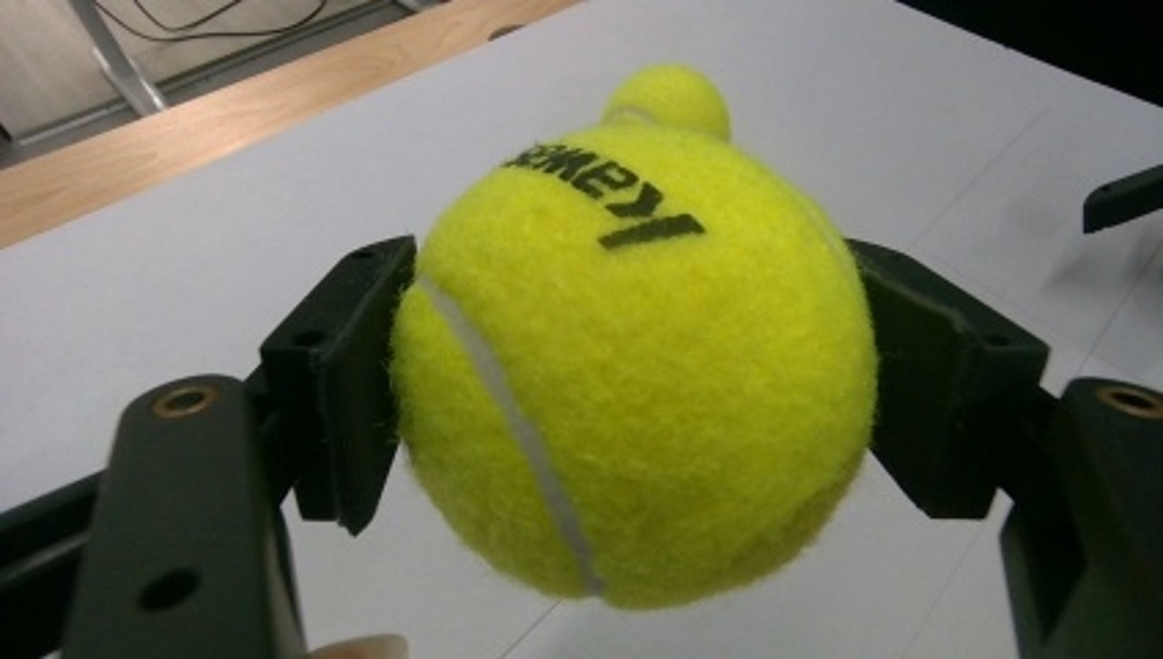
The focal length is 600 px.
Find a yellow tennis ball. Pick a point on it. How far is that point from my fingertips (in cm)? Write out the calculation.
Where the fingertips would meet: pixel (607, 304), depth ≈ 10.8 cm
Yellow tennis ball: pixel (667, 94), depth ≈ 27.9 cm
Forward = object depth − fingertip depth = 27.9 − 10.8 = 17.1 cm
Right of the fingertips ≈ 3.6 cm
Down from the fingertips ≈ -10.6 cm
Total distance = √(forward² + right² + down²) = √(17.1² + 3.6² + (-10.6)²) = 20.4 cm
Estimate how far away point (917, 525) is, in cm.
22.6
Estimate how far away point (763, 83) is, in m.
0.401
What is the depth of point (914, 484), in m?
0.089
